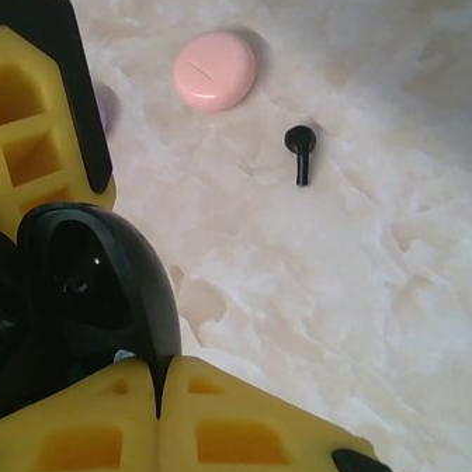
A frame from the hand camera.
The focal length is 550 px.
Hit the charging case @ (x=31, y=316) sideways toward the nearest side edge of the frame. Which way is that, left or right?
=> Left
Would a gripper entering from the right border of the photo reach the charging case @ (x=31, y=316) sooner than one entering from the left border?
=> No
